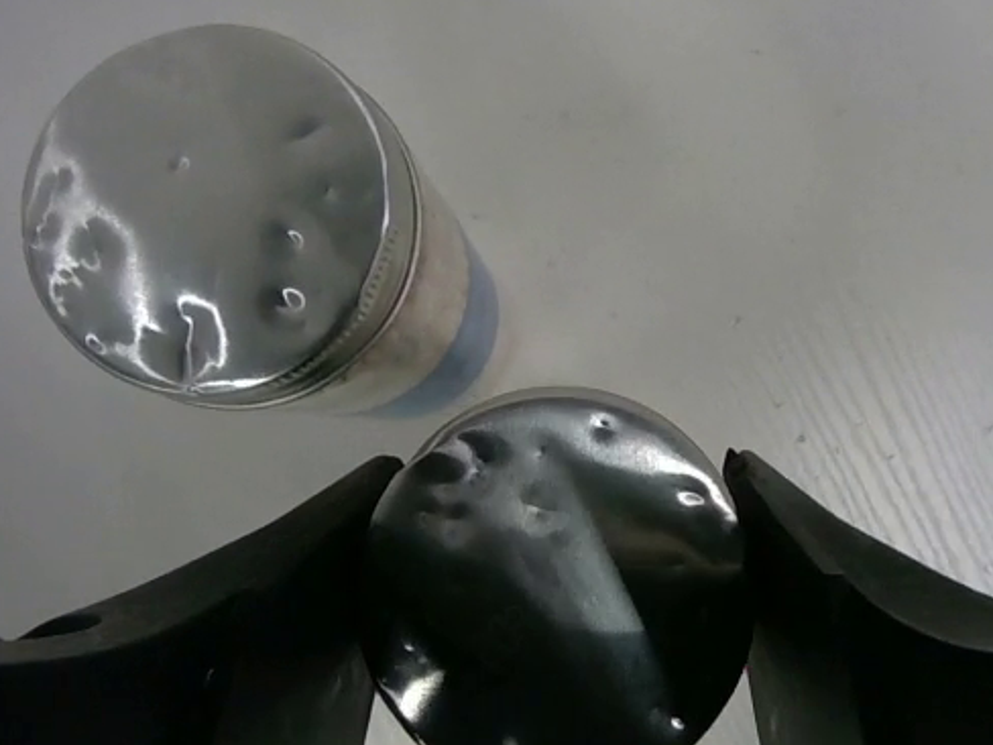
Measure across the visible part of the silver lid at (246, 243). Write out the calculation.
Physical span ≈ 5.7 cm
Opposite edges: (73, 88), (361, 346)
Span in pixels = √((361 - 73)² + (346 - 88)²) = 387 px
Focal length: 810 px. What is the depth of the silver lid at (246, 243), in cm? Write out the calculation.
Distance = focal length · physical span / span in pixels = 810 · 5.7 / 387 = 11.9 cm
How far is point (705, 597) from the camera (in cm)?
10.9
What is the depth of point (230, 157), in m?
0.119
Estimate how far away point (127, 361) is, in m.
0.119
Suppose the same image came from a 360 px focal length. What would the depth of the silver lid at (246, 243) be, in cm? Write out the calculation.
Distance = focal length · physical span / span in pixels = 360 · 5.7 / 387 = 5.3 cm
